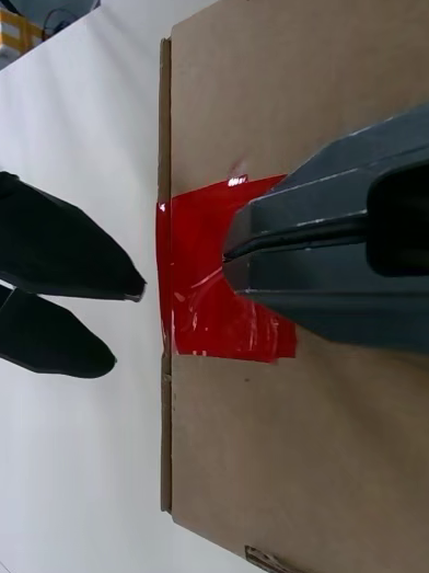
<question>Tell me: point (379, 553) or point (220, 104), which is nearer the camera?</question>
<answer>point (379, 553)</answer>
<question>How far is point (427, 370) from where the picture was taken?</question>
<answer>78 mm</answer>
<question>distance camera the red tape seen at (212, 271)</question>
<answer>113 mm</answer>
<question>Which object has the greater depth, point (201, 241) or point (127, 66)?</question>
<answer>point (127, 66)</answer>
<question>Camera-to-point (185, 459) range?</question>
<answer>118 mm</answer>
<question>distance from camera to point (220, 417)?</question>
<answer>111 mm</answer>
